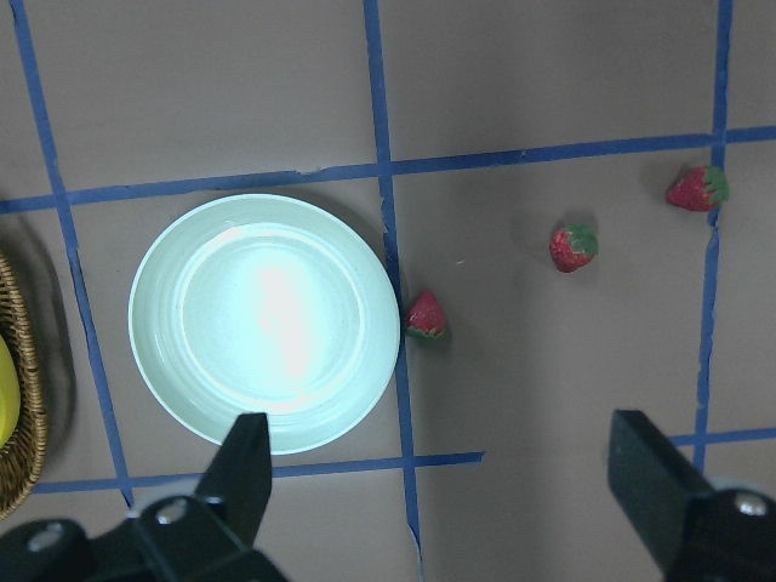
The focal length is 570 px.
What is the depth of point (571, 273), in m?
0.427
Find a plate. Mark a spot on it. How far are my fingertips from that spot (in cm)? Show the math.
Where the fingertips would meet: at (438, 426), depth ≈ 15.9 cm
Plate: at (262, 303), depth ≈ 42.7 cm
Ahead = object depth - fingertip depth = 42.7 - 15.9 = 26.8 cm
Right of the fingertips ≈ -11.3 cm
Down from the fingertips ≈ -2.8 cm
Total distance = √(ahead² + right² + down²) = √(26.8² + (-11.3)² + (-2.8)²) = 29.2 cm
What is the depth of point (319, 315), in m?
0.429
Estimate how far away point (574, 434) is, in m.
0.460
